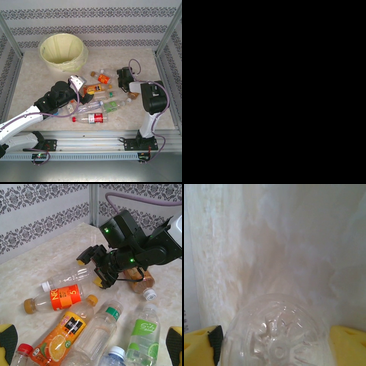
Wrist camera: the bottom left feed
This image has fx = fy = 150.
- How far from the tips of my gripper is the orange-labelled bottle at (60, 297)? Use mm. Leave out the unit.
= 305
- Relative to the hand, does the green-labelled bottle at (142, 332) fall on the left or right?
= right
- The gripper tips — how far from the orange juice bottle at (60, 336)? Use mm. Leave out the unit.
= 242
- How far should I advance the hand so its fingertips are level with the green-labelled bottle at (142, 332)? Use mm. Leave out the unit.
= 165
